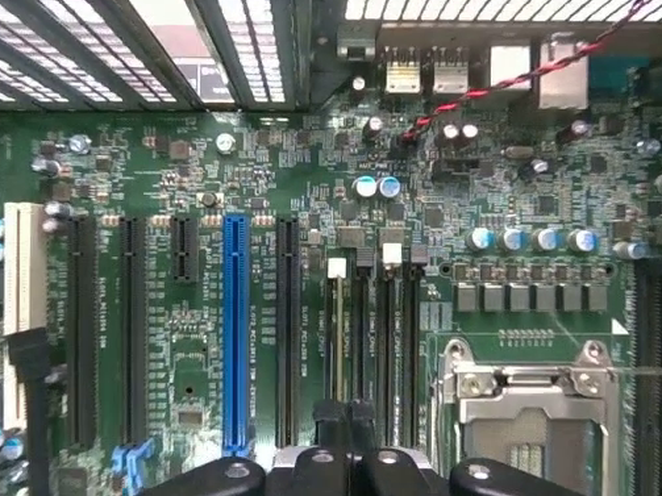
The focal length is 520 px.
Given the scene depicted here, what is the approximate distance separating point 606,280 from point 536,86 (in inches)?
3.37

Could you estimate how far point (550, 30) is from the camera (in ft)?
0.581

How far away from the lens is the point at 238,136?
20.6 cm

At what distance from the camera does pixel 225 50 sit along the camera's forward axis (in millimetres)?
144

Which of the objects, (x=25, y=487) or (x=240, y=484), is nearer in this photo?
(x=240, y=484)

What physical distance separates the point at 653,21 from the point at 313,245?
14.1cm

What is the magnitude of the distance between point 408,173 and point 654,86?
100 mm

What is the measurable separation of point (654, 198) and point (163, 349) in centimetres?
20.8

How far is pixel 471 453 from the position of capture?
208 millimetres

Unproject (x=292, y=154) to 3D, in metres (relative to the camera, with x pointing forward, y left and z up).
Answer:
(0.207, 0.015, 0.037)

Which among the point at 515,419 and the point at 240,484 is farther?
the point at 515,419

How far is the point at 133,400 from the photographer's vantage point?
197mm

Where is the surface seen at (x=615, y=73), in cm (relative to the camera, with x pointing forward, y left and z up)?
(20.4, -11.1, 6.8)

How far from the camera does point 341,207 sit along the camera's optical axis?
0.207m

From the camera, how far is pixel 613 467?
0.212m

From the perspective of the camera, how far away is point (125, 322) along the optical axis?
199 millimetres

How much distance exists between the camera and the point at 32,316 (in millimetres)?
192

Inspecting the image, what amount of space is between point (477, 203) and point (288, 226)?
76 millimetres

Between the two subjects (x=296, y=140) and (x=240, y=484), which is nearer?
(x=240, y=484)

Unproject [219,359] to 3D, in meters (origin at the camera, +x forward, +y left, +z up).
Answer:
(0.207, 0.045, -0.045)

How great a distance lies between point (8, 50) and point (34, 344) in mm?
102
